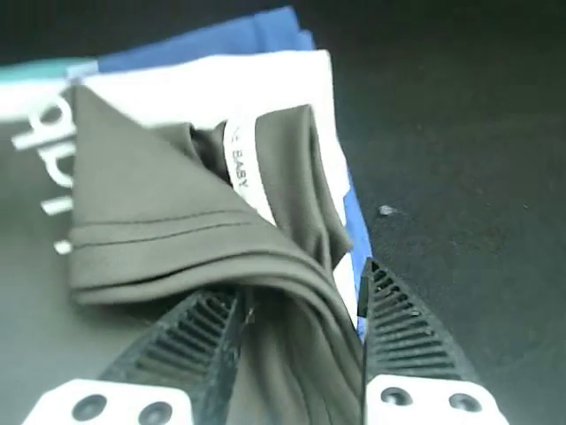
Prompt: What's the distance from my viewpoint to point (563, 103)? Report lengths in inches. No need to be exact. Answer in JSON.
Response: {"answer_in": 10}

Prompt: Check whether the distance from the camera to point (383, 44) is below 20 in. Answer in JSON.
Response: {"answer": true}

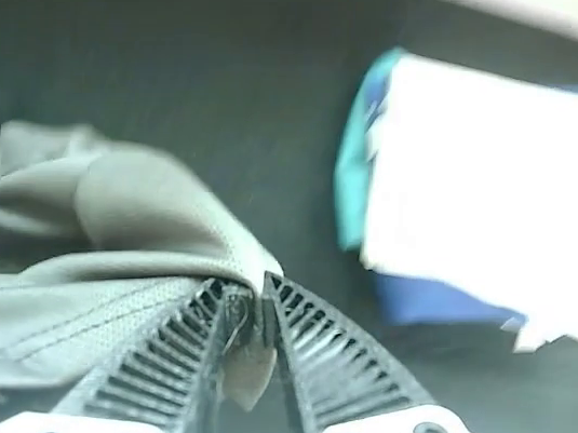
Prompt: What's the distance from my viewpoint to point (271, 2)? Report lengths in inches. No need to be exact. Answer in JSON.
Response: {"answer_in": 14}

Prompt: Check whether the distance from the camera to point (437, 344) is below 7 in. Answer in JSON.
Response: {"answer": false}

